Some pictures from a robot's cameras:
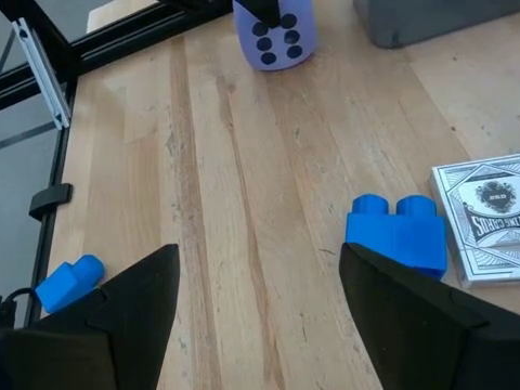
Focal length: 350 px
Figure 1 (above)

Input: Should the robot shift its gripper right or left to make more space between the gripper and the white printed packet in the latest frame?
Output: left
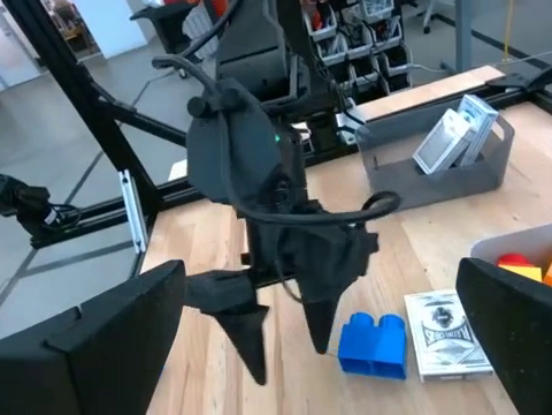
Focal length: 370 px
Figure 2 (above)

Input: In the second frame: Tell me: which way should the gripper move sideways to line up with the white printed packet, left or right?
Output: right
